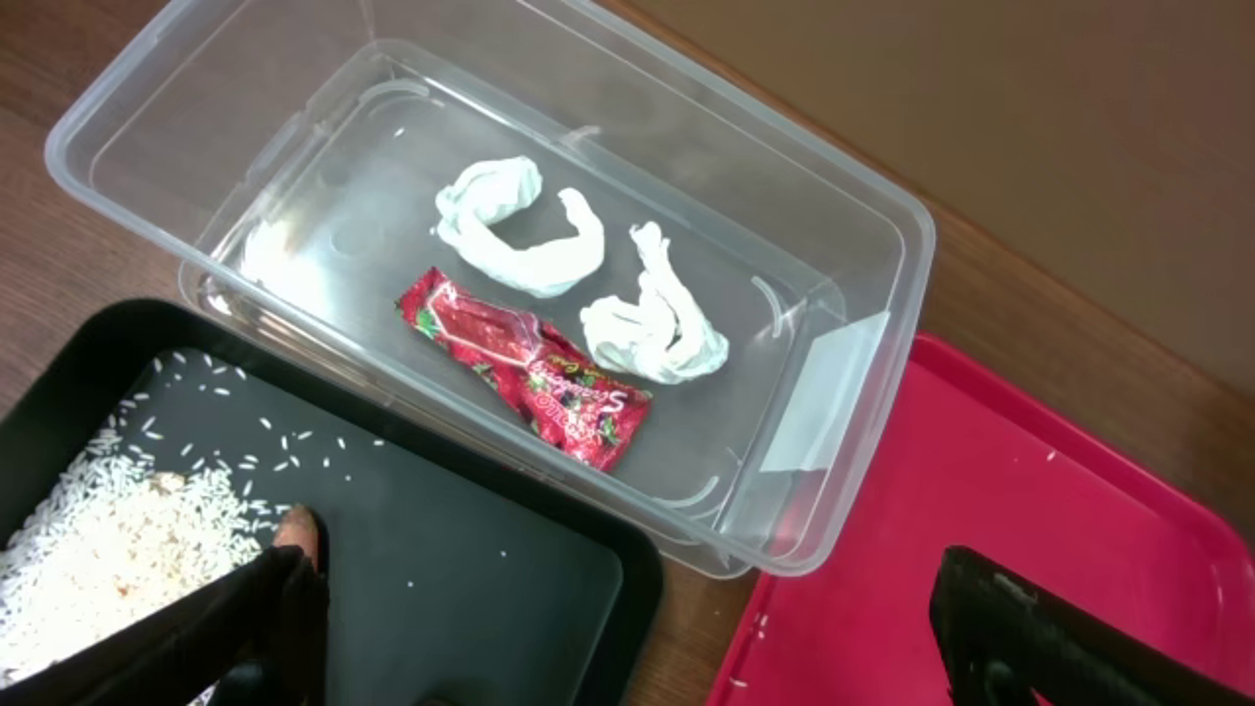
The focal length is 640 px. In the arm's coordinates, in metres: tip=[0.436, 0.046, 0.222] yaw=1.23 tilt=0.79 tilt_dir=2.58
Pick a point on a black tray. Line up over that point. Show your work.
Black tray: pixel (516, 626)
Going straight down, the gripper lands at: (518, 564)
Offset right in the image ≈ 0.001 m
Offset up in the image ≈ -0.028 m
Image right, in the arm's axes = (cos(yaw), sin(yaw)) = (cos(1.23), sin(1.23)) = (0.334, 0.942)
Image up, in the arm's axes = (-sin(yaw), cos(yaw)) = (-0.942, 0.334)
Move = offset right × image right + offset up × image up = 0.001 × (0.334, 0.942) + (-0.028) × (-0.942, 0.334) = (0.027, -0.008) m
Goal = tip + move = (0.436, 0.046) + (0.027, -0.008) = (0.463, 0.038) m
Distance to move = √(0.027² + (-0.008)²) = 0.028 m
Already lined up (within 0.02 m)? 0.028 ≥ 0.02, so no
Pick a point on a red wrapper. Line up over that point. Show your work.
Red wrapper: pixel (581, 410)
Going straight down, the gripper lands at: (518, 564)
Offset right in the image ≈ 0.025 m
Offset up in the image ≈ 0.075 m
Image right, in the arm's axes = (cos(yaw), sin(yaw)) = (cos(1.23), sin(1.23)) = (0.334, 0.942)
Image up, in the arm's axes = (-sin(yaw), cos(yaw)) = (-0.942, 0.334)
Move = offset right × image right + offset up × image up = 0.025 × (0.334, 0.942) + 0.075 × (-0.942, 0.334) = (-0.062, 0.049) m
Goal = tip + move = (0.436, 0.046) + (-0.062, 0.049) = (0.374, 0.095) m
Distance to move = √((-0.062)² + 0.049²) = 0.079 m
Already lined up (within 0.02 m)? 0.079 ≥ 0.02, so no
